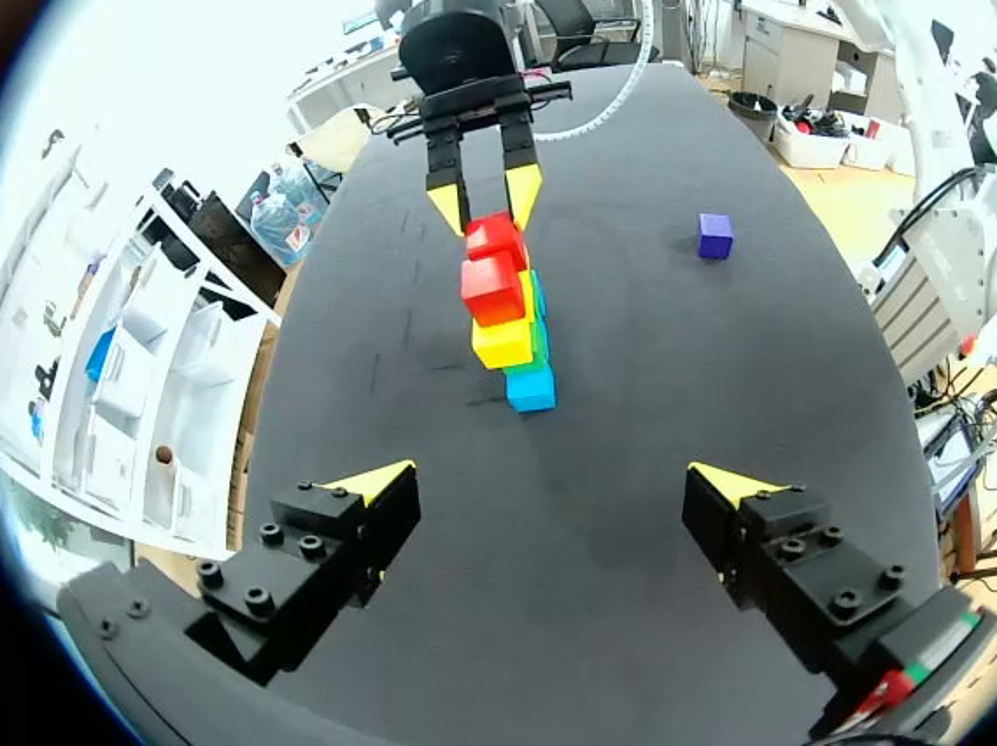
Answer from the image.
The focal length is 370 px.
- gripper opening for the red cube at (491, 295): 3.3 cm.
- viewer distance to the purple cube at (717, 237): 30.4 cm.
